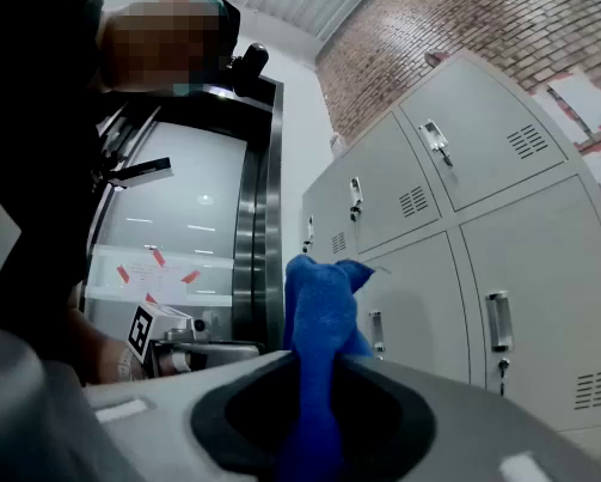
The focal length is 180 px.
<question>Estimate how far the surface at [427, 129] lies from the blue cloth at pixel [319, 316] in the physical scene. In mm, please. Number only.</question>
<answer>548</answer>
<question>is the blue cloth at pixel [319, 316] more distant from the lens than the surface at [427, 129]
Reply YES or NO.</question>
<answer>NO</answer>
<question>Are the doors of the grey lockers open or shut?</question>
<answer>The locker doors are shut.</answer>
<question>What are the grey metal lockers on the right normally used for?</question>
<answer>They are normally used for storing belongings securely.</answer>
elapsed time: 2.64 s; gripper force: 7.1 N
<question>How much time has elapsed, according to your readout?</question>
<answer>The elapsed time is 2.64 s.</answer>
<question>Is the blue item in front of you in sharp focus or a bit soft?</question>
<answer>A bit soft</answer>
